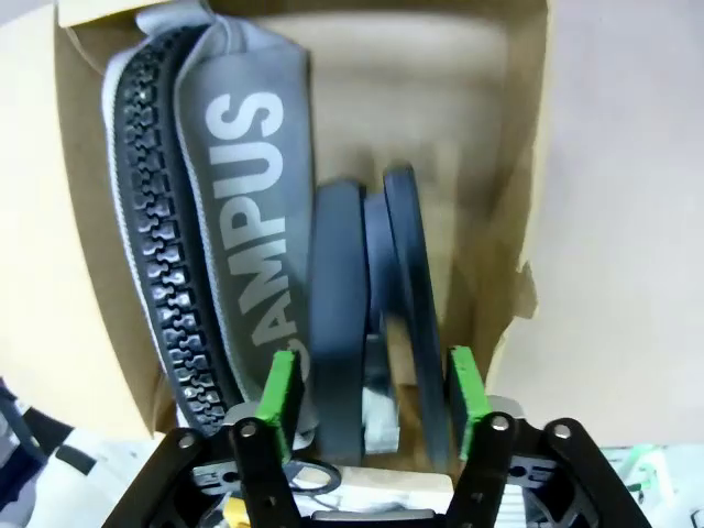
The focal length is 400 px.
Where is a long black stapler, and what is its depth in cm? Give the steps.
Position in the image: (336, 308)
Edges: (310, 328), (436, 317)
Apparent size = √((436 − 310)² + (328 − 317)²) = 126 px
Real size ≈ 5.0 cm
Depth = focal length × real size ÷ apparent size = 400 × 5.0 ÷ 126 = 15.9 cm
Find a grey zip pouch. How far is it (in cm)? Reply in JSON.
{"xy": [238, 166], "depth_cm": 16.6}
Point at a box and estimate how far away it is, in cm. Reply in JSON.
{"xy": [526, 166], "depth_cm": 13.1}
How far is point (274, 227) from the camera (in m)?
0.190
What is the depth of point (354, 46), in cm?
17.4
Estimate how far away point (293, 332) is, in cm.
21.0
